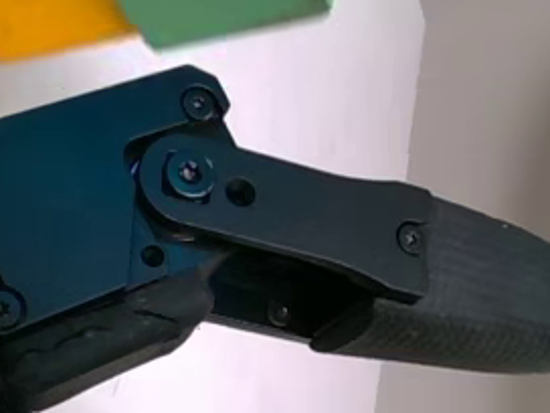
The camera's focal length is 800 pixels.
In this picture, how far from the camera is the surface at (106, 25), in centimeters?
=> 20.3 cm or so.
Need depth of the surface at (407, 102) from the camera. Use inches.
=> The depth is 37.8 in.
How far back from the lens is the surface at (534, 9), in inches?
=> 41.3 in from the camera.
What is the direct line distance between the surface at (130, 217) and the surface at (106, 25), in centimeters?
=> My estimate is 12.5 cm.
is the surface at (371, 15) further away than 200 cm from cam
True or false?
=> False
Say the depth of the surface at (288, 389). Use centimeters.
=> 55.5 cm or so.
